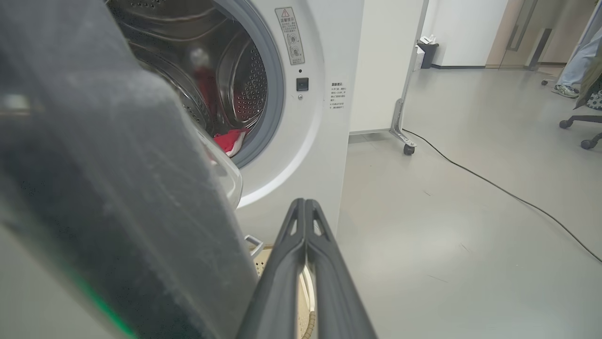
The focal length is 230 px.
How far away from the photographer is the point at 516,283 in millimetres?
535

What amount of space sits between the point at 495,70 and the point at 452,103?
62.32 inches

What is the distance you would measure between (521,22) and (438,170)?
2.615m

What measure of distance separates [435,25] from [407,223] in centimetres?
249.2

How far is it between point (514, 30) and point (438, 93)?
1526mm

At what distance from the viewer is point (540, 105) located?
5.369 ft

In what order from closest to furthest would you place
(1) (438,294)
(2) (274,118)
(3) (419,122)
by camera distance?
1. (2) (274,118)
2. (1) (438,294)
3. (3) (419,122)

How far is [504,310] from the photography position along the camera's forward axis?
1.594 ft

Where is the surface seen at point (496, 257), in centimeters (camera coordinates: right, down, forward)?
(51.8, 24.8, 59.5)

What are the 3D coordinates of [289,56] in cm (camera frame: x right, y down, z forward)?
(-1.7, -15.0, 31.9)

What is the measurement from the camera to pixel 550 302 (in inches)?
19.42

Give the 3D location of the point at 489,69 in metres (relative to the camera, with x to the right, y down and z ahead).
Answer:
(2.081, -1.055, 2.481)

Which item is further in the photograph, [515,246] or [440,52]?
[440,52]

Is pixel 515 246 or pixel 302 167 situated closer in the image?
pixel 302 167

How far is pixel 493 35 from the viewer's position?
2266mm

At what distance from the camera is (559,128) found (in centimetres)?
131.6

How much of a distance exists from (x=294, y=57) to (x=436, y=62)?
268.6cm

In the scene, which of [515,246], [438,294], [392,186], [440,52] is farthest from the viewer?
[440,52]

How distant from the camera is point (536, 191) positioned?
0.818m

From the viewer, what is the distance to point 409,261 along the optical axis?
1.935 feet

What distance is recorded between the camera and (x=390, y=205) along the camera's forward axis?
761 mm

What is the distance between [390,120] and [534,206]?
621 millimetres

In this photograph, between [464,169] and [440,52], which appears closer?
[464,169]
